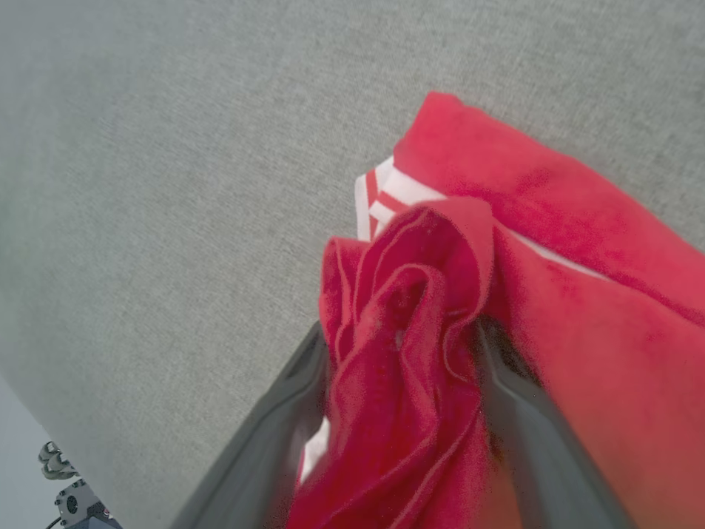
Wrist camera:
the spot at (496,66) z-depth:
12.5 centimetres.
depth at the spot at (6,27):
28.6 centimetres.
distance camera to the spot at (259,110):
16.4 centimetres.
distance camera to the spot at (257,52):
17.0 centimetres.
depth margin the spot at (42,95) over the spot at (314,160):
9.0 centimetres.
